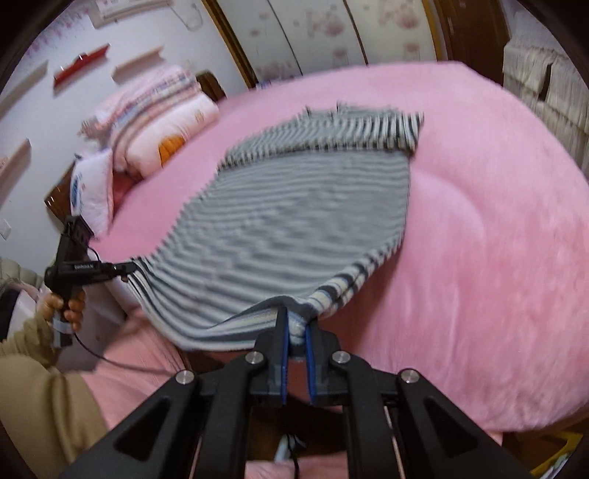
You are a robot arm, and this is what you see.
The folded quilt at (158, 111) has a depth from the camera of 80.2 centimetres.
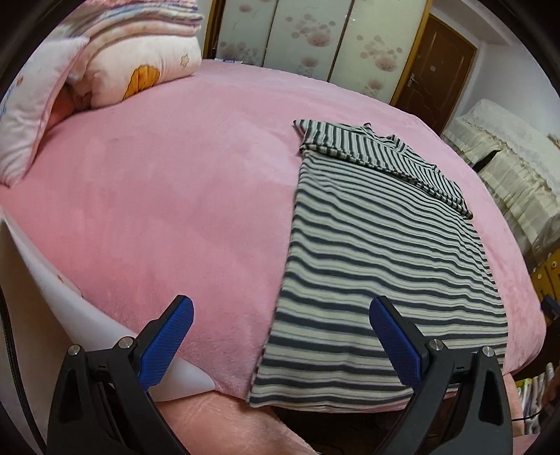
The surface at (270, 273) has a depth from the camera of 19.1 centimetres.
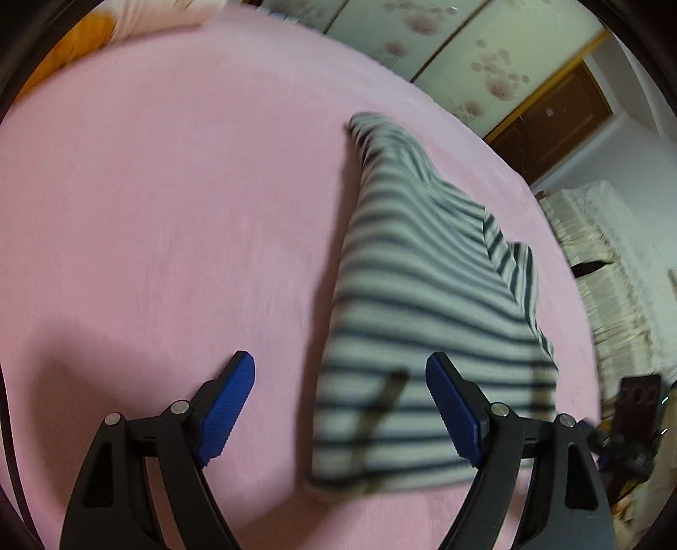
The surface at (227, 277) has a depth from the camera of 12.4 centimetres.
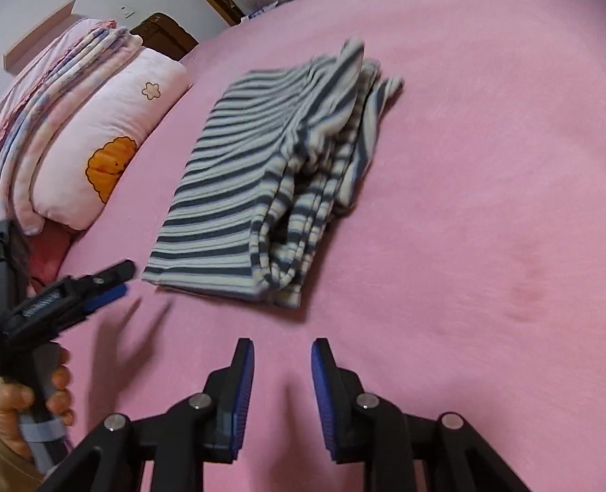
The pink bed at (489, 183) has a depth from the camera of 13.8 centimetres.
